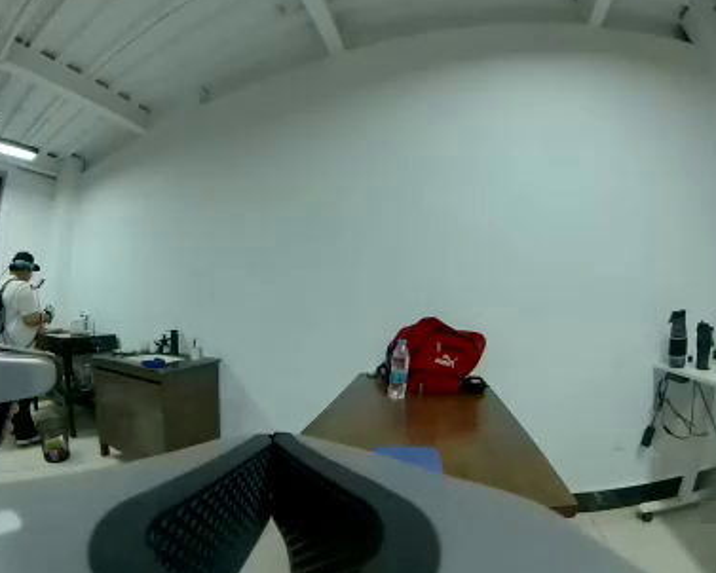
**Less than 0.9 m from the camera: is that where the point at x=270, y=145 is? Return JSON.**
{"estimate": false}

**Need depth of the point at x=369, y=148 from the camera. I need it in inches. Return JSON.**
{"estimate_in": 58.4}

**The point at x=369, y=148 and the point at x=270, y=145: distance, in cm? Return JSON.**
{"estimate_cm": 61.8}

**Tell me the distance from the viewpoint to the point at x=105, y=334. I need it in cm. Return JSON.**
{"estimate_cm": 174.5}

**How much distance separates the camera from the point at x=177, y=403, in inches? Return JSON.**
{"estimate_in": 49.4}

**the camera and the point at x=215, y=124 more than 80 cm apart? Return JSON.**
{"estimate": true}

